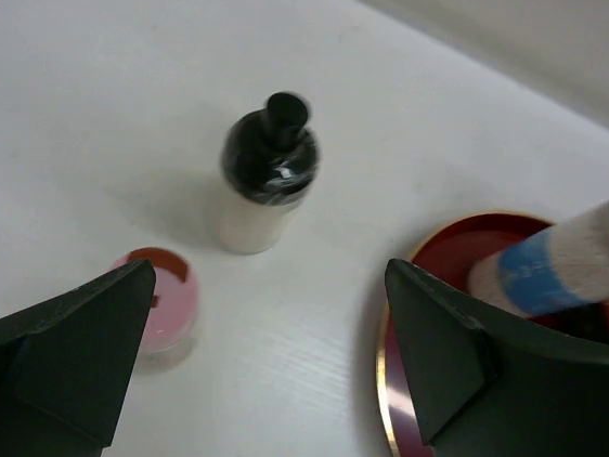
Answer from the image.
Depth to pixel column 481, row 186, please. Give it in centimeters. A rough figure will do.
Roughly 44 cm from the viewpoint.
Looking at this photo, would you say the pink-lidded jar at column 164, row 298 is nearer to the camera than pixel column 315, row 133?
Yes
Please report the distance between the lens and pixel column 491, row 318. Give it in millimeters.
91 mm or so.
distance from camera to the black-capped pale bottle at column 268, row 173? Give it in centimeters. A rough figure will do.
Estimated at 24 cm.
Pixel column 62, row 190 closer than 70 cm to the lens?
Yes
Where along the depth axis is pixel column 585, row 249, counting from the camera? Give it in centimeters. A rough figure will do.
Looks like 27 cm.
